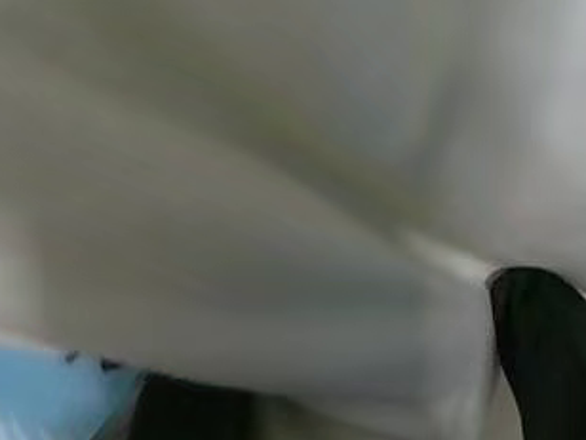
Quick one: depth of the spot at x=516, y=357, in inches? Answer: ~3.2 in
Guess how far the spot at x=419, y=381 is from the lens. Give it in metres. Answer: ~0.082 m
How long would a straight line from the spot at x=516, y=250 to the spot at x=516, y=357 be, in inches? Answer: ~0.5 in
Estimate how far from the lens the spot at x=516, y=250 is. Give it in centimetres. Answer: ~8.4 cm
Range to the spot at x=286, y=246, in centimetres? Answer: ~6.9 cm
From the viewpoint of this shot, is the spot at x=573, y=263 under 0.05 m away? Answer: nope
